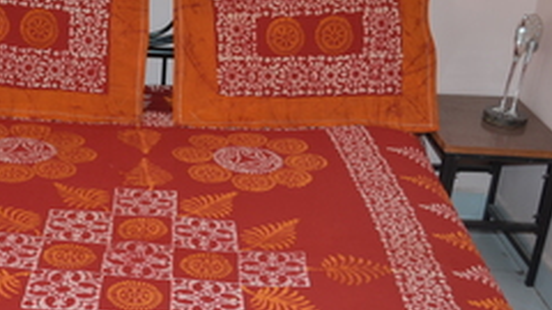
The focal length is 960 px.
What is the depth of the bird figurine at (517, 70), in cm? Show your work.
Edges: (524, 15), (504, 127)
True size ≈ 32.6 cm
Size in the image = sqrt((524 - 504)^2 + (127 - 15)^2) = 114 px
Distance = focal length * true size / size in the image = 960 * 32.6 / 114 = 274.5 cm
